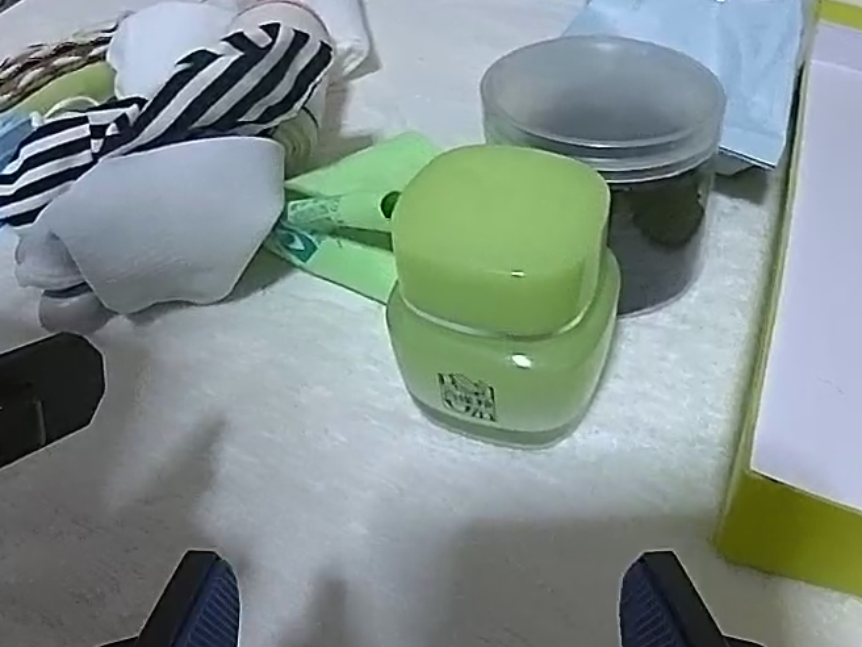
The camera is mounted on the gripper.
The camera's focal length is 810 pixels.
**Question:** Edge to edge, how wide is the green jar located at (503, 305) (inches)?
**Answer:** 2.0 inches

